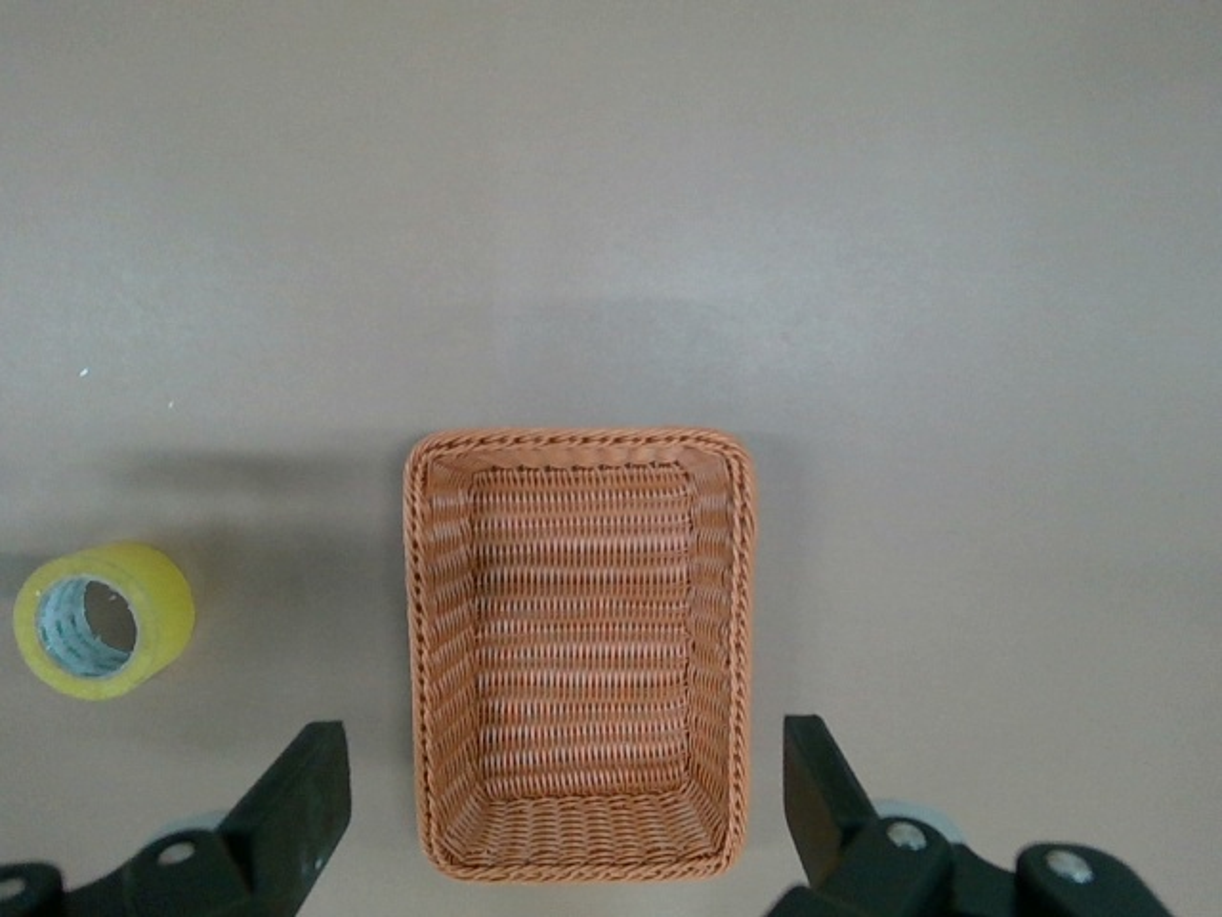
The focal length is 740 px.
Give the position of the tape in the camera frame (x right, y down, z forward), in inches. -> (-15.8, 5.4, 21.0)
